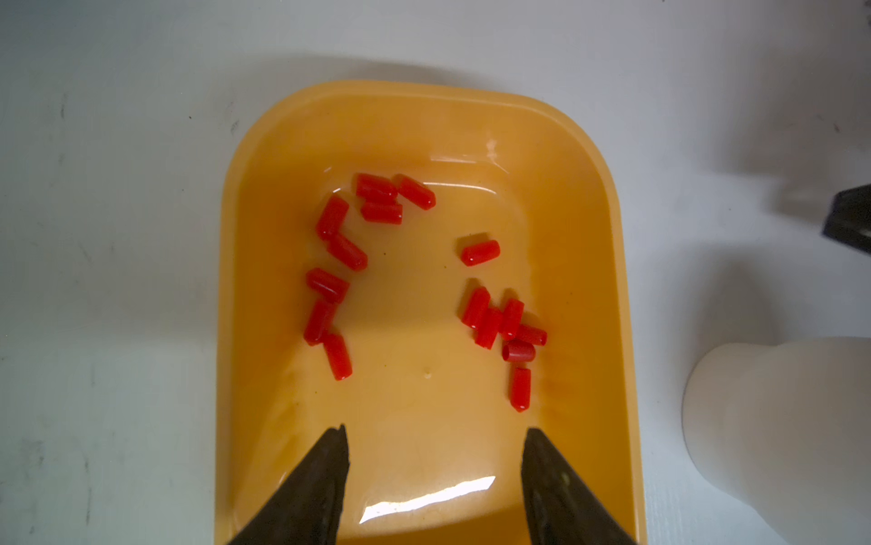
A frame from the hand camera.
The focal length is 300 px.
Along the tool axis, the yellow tray at (512, 167) sits beyond the tool tip by 0.121 meters.
To line up with the yellow tray at (512, 167), the gripper must shift right.
In the tool frame, the up-or-down offset from the tool line to the yellow tray at (512, 167) is 0.058 meters up.
